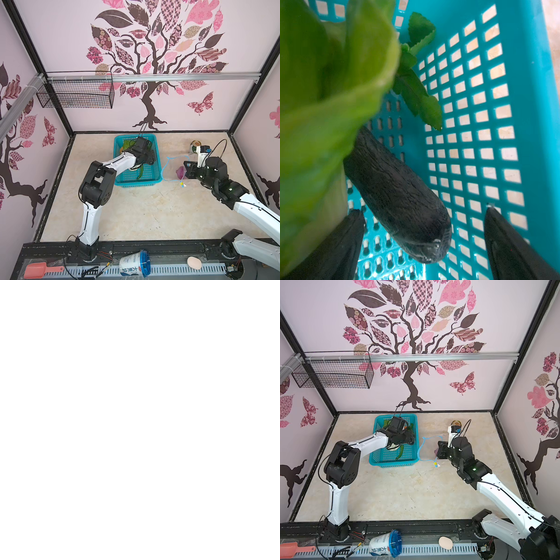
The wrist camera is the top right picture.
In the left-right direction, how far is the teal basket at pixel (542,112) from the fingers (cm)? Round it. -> 6 cm right
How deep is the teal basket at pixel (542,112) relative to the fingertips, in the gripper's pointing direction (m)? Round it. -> 0.01 m
